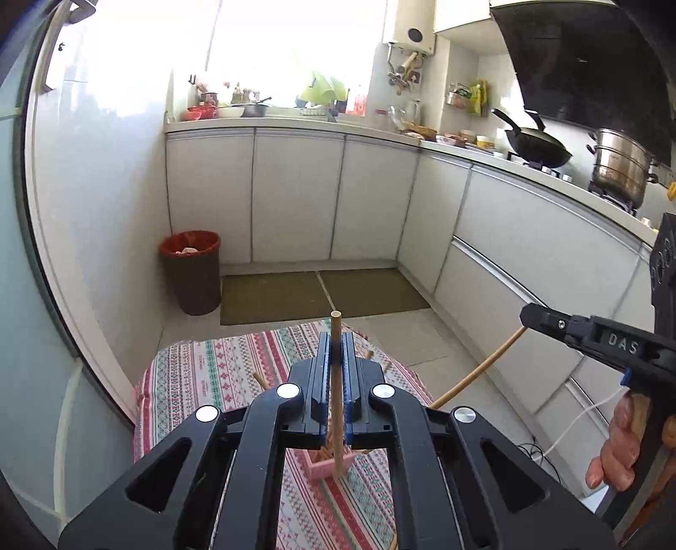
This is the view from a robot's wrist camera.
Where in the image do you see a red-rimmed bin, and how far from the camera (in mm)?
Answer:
column 191, row 270, 886 mm
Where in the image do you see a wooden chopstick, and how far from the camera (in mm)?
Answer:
column 336, row 406, 122 mm
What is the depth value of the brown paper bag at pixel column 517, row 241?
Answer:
I can't find the brown paper bag in this picture.
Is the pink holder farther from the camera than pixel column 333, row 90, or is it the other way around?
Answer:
Pixel column 333, row 90
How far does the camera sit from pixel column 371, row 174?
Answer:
1191 mm
